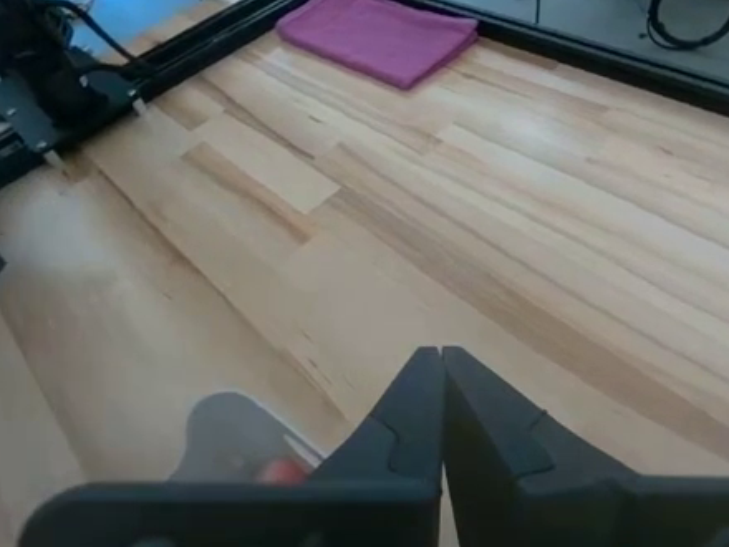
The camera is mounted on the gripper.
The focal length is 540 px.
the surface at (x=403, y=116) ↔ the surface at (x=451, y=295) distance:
8.7 in
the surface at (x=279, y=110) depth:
22.2 in
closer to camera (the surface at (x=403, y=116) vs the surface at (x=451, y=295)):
the surface at (x=451, y=295)
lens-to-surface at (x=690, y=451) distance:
10.9 in
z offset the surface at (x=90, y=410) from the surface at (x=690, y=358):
2.7 in
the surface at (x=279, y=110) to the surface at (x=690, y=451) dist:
18.6 in
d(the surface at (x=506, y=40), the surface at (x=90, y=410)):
20.1 in
